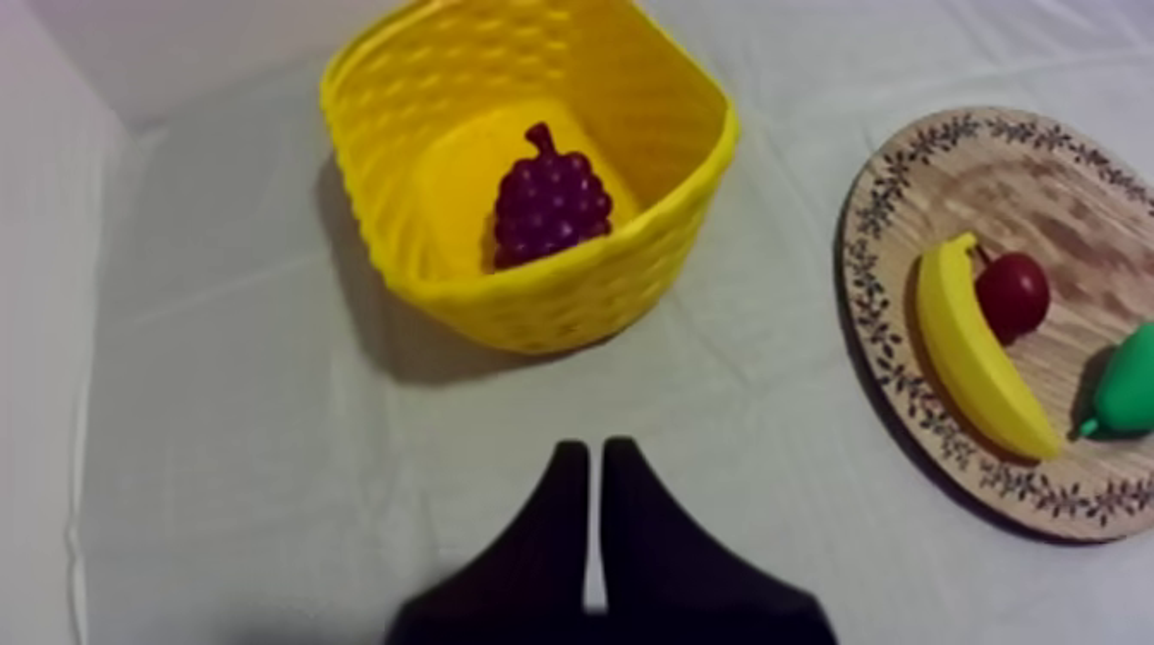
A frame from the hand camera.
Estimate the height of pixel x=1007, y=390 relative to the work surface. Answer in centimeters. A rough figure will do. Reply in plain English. It's 5 centimetres up.
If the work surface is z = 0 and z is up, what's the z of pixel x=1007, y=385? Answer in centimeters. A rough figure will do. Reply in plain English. Its height is 5 centimetres.
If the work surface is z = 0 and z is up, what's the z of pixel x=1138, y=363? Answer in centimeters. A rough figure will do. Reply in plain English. Its height is 5 centimetres.
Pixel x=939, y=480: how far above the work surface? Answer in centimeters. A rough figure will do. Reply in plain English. Its height is 0 centimetres.
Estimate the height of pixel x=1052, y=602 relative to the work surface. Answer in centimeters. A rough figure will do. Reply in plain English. Its height is 0 centimetres.
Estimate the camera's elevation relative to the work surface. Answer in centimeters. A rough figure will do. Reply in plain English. It's 35 centimetres up.
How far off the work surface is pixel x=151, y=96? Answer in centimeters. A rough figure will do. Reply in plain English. It's 3 centimetres up.
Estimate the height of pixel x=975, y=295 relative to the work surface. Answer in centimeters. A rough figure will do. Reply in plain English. Its height is 3 centimetres.
